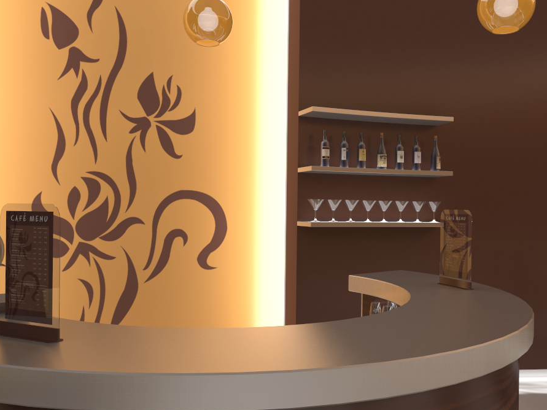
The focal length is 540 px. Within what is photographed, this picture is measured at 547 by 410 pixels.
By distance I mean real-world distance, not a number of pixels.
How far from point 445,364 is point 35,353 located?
1153 millimetres

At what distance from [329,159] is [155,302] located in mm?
1858

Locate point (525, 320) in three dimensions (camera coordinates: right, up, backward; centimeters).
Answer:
(95, -43, -202)

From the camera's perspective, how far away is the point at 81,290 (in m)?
4.22

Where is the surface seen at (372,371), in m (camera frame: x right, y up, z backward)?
(0.26, -0.44, -1.44)

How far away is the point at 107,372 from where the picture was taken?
1.35m

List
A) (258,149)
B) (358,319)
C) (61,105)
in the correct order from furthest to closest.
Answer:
(258,149) → (61,105) → (358,319)

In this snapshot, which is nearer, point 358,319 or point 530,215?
point 358,319

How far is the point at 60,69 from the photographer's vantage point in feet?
13.6

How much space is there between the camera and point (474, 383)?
1.72 meters

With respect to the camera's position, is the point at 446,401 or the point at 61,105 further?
the point at 61,105

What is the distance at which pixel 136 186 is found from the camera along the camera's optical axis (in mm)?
4431

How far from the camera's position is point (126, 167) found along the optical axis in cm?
439

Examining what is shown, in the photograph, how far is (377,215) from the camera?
14.9ft

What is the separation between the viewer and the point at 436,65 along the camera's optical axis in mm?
4685

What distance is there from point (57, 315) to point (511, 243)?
4.19 meters

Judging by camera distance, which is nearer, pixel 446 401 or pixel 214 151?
pixel 446 401

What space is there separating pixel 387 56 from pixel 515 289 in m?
2.34

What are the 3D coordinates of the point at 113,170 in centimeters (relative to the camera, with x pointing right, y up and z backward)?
(-126, 27, -434)

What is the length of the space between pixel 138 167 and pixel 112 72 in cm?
77

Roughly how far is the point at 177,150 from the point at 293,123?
3.31 feet

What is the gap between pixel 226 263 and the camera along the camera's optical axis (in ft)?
15.8

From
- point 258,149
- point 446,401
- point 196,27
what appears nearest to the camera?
point 446,401
